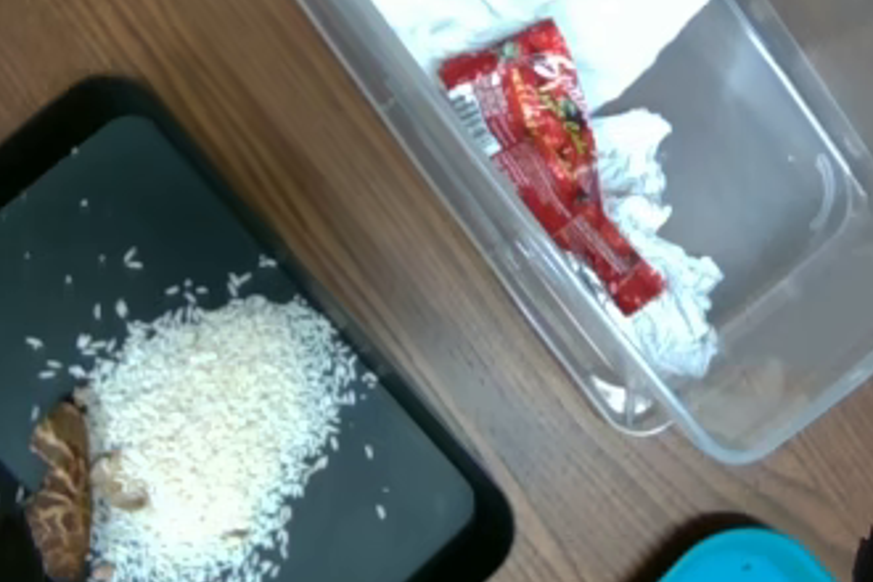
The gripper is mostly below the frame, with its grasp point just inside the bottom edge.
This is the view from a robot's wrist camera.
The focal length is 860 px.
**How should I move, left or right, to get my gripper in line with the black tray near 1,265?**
Left.

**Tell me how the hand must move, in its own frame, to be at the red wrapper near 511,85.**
Right by 2.5 centimetres, down by 2.8 centimetres, forward by 30.0 centimetres.

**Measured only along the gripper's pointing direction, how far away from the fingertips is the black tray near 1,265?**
26.5 centimetres.

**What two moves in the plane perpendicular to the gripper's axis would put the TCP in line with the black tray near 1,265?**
Left by 20.0 centimetres, down by 9.9 centimetres.

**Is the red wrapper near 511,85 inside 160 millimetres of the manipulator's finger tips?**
No.

